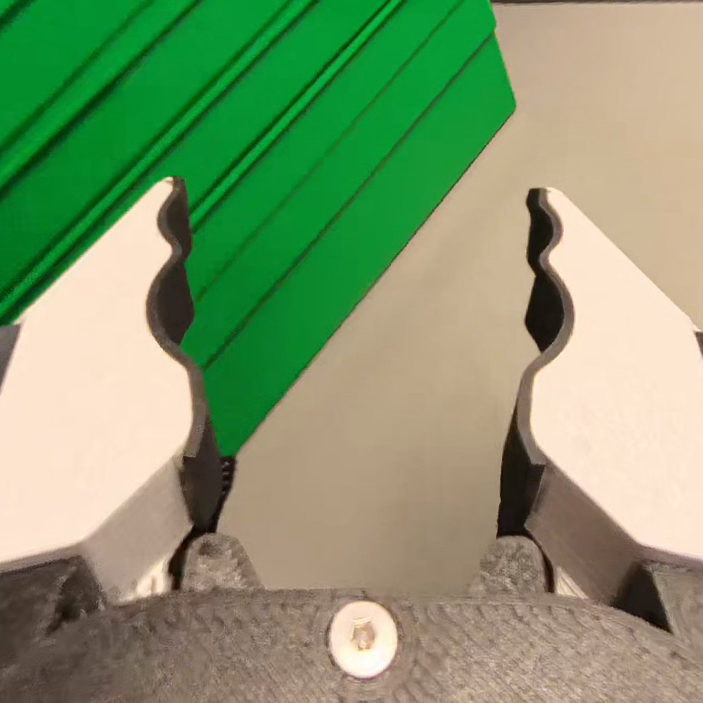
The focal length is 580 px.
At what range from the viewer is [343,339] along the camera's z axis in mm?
282

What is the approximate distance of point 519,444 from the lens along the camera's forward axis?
7.7 centimetres

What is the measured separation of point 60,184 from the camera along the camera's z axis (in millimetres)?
179

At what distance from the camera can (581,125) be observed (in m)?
0.266

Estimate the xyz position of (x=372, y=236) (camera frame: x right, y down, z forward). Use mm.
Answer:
(10, -58, 273)

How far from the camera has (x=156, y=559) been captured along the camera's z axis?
77mm

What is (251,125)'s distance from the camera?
0.679ft

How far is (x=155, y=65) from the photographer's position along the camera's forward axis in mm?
178

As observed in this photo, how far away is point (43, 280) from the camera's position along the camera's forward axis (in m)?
0.190

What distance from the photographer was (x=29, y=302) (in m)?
0.190

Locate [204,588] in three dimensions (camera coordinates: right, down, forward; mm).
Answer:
(-14, 22, 63)
